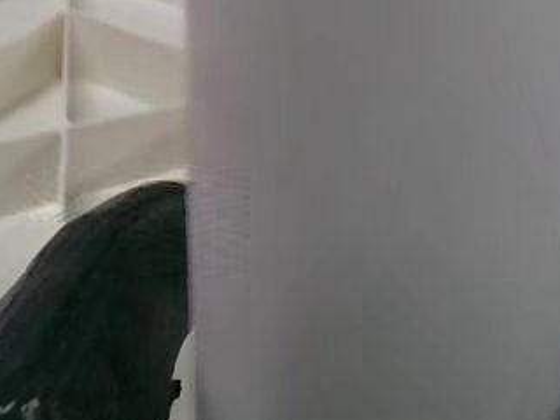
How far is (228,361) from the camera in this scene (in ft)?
0.24

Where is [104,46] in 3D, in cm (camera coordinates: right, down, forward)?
(-7.8, -7.3, 32.0)

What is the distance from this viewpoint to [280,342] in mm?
66

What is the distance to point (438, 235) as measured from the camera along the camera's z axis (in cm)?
5.8

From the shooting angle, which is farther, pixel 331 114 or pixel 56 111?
pixel 56 111

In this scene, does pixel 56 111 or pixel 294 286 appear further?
pixel 56 111

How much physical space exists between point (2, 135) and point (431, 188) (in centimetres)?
24.7

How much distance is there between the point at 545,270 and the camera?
65mm

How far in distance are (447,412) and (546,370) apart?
14 mm

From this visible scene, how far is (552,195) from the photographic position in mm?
60

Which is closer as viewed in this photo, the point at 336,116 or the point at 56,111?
the point at 336,116

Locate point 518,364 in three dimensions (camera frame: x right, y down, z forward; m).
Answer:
(0.023, 0.015, 0.068)

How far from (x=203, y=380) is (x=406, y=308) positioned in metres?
0.03

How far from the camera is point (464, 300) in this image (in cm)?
6.2

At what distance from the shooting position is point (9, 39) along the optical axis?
0.33m

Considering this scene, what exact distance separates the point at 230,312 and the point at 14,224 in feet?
0.62

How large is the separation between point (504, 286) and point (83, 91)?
0.872ft

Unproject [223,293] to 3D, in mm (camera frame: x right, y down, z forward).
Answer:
(-5, 8, 70)

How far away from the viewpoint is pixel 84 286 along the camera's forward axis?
0.07 metres

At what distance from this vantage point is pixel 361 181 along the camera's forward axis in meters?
0.06
